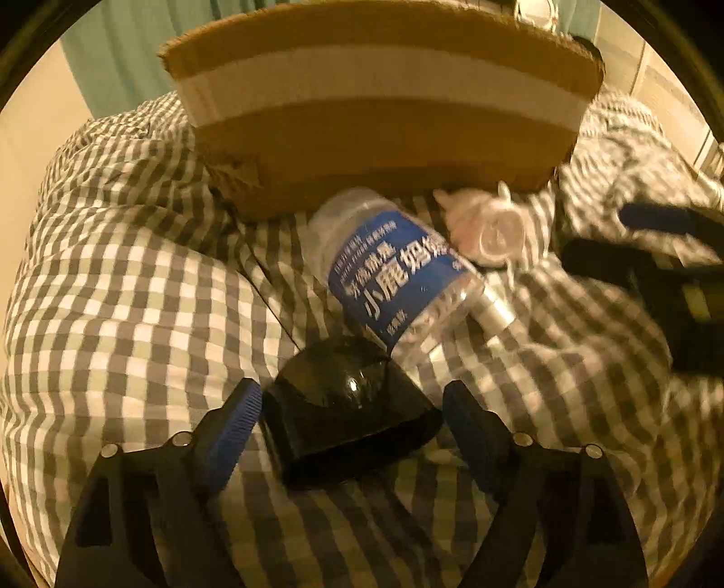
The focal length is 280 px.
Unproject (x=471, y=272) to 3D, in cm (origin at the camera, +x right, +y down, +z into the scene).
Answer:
(5.6, -1.8, 12.1)

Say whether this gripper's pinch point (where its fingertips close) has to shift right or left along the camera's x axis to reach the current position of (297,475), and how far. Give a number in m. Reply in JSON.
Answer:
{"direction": "left", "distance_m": 0.021}

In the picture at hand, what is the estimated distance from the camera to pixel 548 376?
0.351ft

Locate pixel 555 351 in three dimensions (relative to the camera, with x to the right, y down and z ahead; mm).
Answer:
(106, 21, 115)

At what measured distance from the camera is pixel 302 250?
0.620 feet

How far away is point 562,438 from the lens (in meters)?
0.089

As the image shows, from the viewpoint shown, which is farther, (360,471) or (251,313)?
(251,313)

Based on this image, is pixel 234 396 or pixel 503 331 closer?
pixel 234 396

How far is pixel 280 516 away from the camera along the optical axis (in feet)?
0.248

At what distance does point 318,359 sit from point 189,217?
147mm

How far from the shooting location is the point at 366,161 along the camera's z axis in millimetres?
149

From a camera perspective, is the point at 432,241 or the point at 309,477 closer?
the point at 309,477

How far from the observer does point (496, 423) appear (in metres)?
0.079

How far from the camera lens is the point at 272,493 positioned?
82 millimetres

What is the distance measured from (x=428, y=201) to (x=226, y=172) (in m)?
0.142

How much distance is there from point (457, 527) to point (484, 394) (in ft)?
0.216

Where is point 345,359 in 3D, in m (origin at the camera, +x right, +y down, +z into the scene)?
(-0.003, 0.021, 0.119)

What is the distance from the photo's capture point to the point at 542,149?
144mm

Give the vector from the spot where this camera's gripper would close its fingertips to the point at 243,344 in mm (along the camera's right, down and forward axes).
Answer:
(-58, -16, 10)

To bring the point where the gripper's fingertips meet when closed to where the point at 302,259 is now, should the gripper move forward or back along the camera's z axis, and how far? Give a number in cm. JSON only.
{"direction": "forward", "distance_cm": 5.6}

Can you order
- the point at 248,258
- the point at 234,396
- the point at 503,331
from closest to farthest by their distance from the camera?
the point at 234,396, the point at 503,331, the point at 248,258

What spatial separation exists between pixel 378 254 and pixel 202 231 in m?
0.137

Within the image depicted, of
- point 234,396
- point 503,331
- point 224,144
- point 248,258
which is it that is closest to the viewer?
point 234,396

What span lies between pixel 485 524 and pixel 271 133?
200mm

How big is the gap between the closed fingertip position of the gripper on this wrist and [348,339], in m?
0.021

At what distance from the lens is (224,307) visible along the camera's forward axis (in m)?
0.143

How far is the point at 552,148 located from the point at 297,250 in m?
0.211
